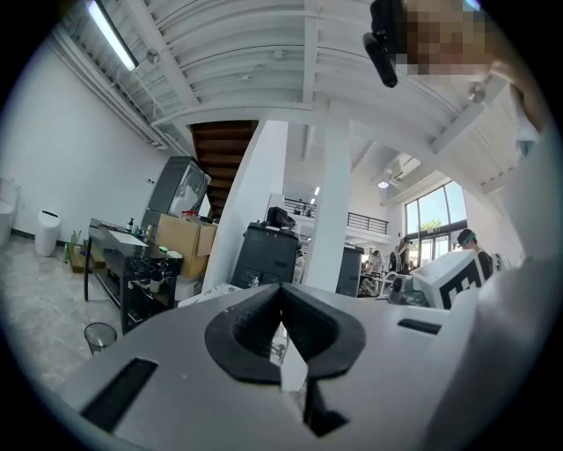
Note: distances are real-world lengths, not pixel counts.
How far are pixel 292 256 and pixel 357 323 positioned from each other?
47.01 inches

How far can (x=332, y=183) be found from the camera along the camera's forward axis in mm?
967

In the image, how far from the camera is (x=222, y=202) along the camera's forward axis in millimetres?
3041

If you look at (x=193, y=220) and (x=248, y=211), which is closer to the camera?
(x=193, y=220)

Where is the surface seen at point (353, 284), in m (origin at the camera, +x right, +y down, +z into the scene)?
(0.753, 0.639, 1.183)

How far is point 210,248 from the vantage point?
45.35 inches

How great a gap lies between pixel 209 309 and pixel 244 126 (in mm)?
2315

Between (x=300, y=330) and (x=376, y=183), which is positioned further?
(x=376, y=183)

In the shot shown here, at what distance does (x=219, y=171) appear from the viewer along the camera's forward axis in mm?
2427

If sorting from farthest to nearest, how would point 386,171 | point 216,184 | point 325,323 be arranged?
point 386,171 → point 216,184 → point 325,323

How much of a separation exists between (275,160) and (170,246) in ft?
7.439

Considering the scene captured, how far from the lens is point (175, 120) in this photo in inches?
60.18

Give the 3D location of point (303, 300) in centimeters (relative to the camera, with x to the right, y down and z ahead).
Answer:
(1.6, 5.2, 7.9)

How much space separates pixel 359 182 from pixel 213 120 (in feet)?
20.362

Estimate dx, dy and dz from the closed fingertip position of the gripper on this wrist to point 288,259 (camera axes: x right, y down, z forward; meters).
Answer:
(0.070, 0.293, 1.079)

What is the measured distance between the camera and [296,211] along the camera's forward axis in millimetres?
6227

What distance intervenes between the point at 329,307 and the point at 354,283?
4.814 ft

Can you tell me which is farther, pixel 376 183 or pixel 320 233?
pixel 376 183

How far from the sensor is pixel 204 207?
297.4 cm

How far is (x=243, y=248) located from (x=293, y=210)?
5.221 metres

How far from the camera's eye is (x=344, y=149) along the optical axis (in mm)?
1041

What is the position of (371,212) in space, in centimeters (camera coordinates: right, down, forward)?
(463.1, -45.2, 588.8)

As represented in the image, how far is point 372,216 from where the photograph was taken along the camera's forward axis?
5.886 meters

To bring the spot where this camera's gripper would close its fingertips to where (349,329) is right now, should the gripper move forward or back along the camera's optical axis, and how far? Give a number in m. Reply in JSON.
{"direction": "back", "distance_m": 0.062}

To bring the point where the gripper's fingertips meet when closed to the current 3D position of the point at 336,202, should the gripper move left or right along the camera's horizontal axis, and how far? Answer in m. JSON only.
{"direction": "right", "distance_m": 0.413}

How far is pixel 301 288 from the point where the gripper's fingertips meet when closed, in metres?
0.017

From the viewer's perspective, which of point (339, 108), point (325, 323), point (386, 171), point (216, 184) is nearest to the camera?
point (325, 323)
